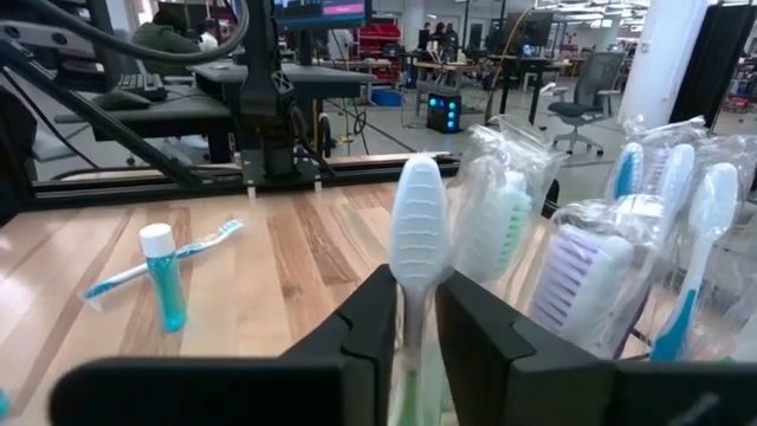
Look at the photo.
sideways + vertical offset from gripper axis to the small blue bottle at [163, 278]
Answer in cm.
Shift 19.0cm to the left and 10.5cm down.
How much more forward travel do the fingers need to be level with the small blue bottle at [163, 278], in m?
About 0.181m, forward only.
